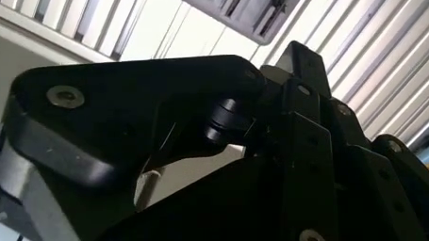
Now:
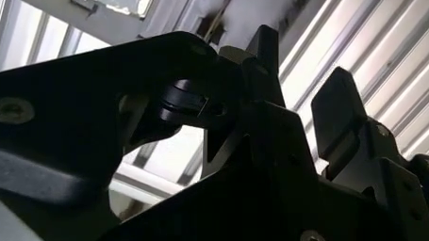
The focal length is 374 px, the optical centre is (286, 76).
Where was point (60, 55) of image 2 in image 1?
[135, 3]
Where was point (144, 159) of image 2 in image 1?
hidden
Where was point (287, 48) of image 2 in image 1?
out of view
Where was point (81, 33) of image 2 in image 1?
out of view
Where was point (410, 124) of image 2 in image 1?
[385, 61]
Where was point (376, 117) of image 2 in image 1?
[360, 54]
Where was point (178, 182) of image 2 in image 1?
hidden
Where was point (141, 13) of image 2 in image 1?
out of view
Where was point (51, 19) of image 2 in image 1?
out of view
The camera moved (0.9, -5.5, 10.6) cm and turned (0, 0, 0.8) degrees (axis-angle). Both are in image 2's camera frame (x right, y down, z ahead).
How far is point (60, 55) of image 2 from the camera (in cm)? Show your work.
Same point in image 1: (135, 3)
Lens distortion: small
Corrected for the turn = (135, 3) rotated by (0, 0, -0.8) degrees = (134, 5)
Disparity in x = 134 - 60 = 74 px
Pixels from centre = 134 - 286 = -152 px
Depth = (focal length * move right - pixels from centre * move ahead) / disparity = (374 * 0.9 - (-152) * 10.6) / 74 = (336.6 - (-1611.2)) / 74 = 1947.8 / 74 = 26.3 cm
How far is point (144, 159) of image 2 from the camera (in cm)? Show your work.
Same point in image 1: hidden, so can't triangulate
Depth ~ 30.3 cm
